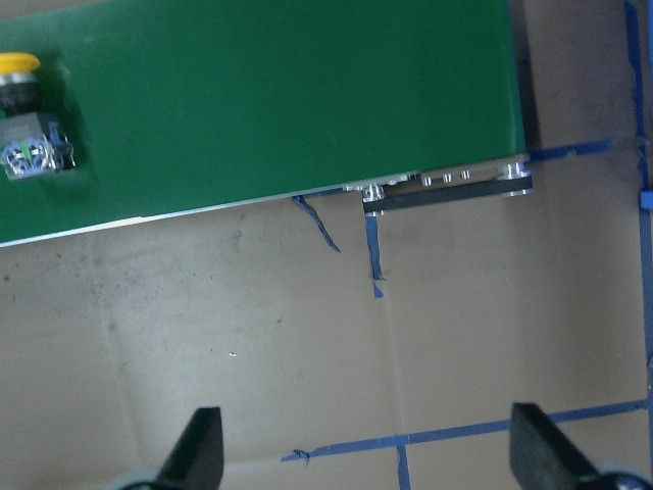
The gripper's remaining advance to be level with the yellow button at <12, 61> is 17.3 cm.
To reach the yellow button at <12, 61>, the hand has to go left.
